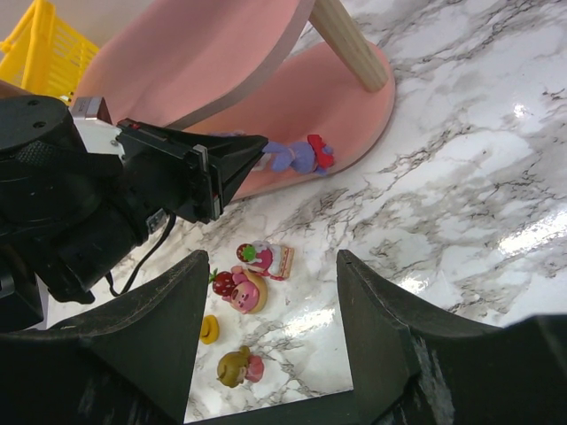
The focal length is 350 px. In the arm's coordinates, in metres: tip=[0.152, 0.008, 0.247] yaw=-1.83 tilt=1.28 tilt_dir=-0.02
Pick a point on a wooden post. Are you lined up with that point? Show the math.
Wooden post: pixel (331, 19)
Spot straight below the gripper: (431, 297)
Error right in the image ≈ -0.009 m
Error up in the image ≈ 0.218 m
Image right, in the arm's axes = (cos(yaw), sin(yaw)) = (cos(-1.83), sin(-1.83)) = (-0.256, -0.967)
Image up, in the arm's axes = (-sin(yaw), cos(yaw)) = (0.967, -0.256)
Move = error right × image right + error up × image up = -0.009 × (-0.256, -0.967) + 0.218 × (0.967, -0.256) = (0.213, -0.047) m
Target = tip + move = (0.152, 0.008) + (0.213, -0.047) = (0.365, -0.039) m
Distance to move = √(0.213² + (-0.047)²) = 0.218 m
Lined up (within 0.02 m)? 0.218 ≥ 0.02, so no
